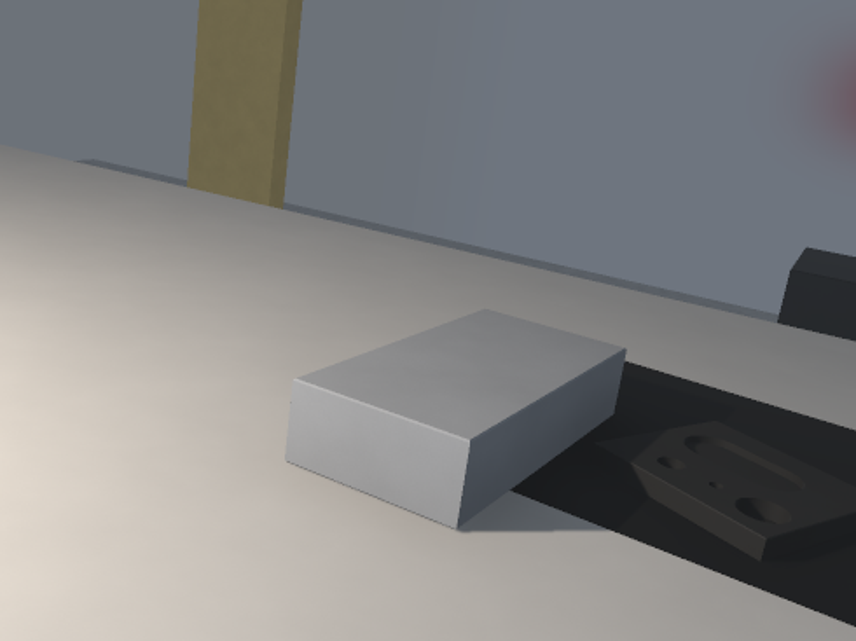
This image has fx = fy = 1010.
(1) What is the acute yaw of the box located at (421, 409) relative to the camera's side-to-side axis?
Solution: 60°.
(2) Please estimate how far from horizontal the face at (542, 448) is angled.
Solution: 90°.
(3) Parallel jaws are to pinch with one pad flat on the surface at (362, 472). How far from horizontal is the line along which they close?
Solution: 0°.
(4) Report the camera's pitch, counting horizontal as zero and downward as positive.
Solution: 16°.
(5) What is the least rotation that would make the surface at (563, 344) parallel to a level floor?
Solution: 0°.
